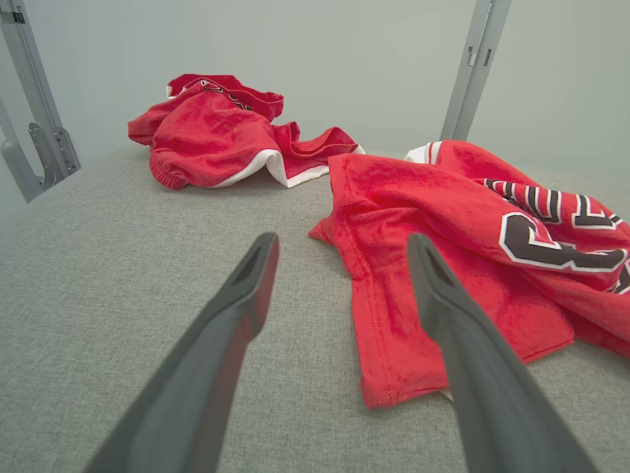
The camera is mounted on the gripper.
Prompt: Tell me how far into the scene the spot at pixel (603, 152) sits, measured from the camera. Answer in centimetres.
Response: Roughly 77.0 centimetres

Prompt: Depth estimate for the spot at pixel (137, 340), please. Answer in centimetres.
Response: Roughly 21.4 centimetres

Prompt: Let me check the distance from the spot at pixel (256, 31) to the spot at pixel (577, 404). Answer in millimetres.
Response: Roughly 794 millimetres

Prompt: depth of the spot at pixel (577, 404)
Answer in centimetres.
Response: Roughly 18.9 centimetres

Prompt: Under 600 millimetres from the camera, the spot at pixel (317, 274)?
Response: Yes

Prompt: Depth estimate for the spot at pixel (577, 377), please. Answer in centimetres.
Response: Roughly 20.0 centimetres

